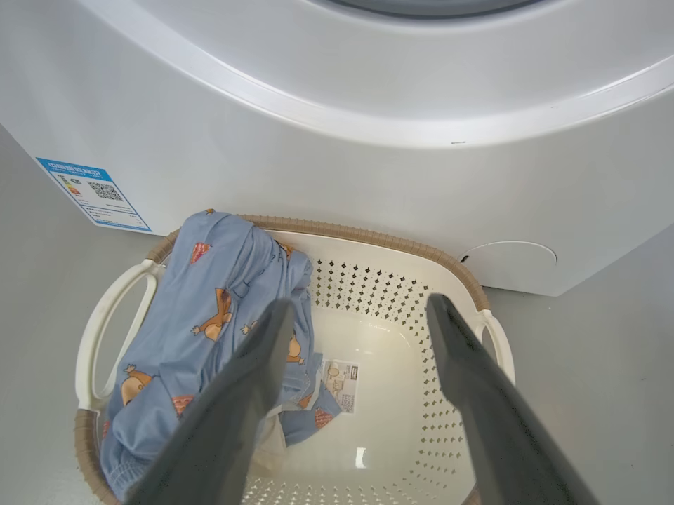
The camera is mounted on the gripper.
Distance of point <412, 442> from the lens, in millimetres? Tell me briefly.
343 millimeters, roughly.
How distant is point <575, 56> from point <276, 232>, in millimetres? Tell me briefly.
Roughly 257 millimeters in a straight line.
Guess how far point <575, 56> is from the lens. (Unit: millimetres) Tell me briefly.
Looks like 189 millimeters.
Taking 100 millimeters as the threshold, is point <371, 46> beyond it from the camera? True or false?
true
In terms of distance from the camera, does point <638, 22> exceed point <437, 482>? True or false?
false
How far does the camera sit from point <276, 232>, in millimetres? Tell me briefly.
321 millimeters from the camera.
